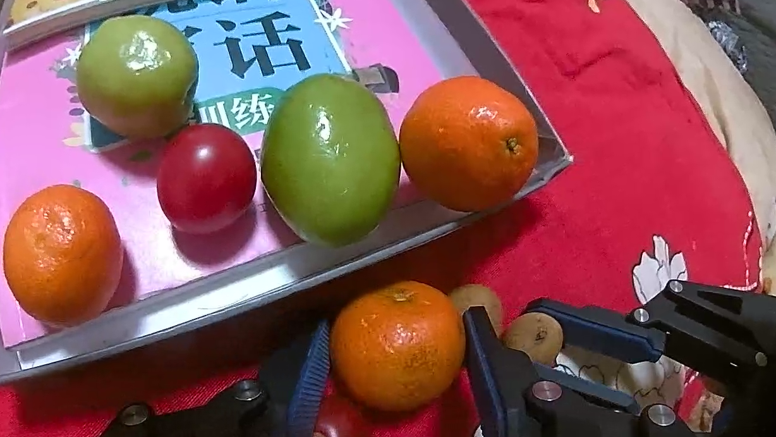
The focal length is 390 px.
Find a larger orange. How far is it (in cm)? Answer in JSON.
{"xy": [400, 337], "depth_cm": 10.0}
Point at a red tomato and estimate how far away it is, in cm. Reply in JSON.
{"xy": [207, 174], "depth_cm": 9.5}
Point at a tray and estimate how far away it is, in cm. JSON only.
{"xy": [457, 43], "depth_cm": 18.4}
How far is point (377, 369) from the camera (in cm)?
9.8
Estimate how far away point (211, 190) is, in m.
0.096
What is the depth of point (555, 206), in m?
0.181
